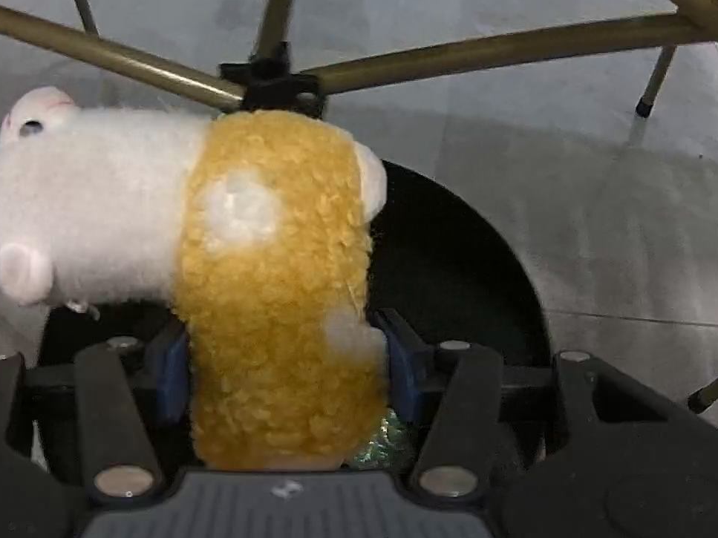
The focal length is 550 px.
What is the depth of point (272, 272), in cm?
11.9
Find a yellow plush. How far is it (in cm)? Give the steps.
Position in the image: (272, 255)
Edges: (172, 302), (366, 282)
Span in the image = √((366 - 172)² + (302 - 282)²) = 195 px
True span ≈ 4.6 cm
Depth = focal length · true span / span in the image = 550 · 4.6 / 195 = 13.0 cm
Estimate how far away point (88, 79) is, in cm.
77.3
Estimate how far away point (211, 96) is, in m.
0.249
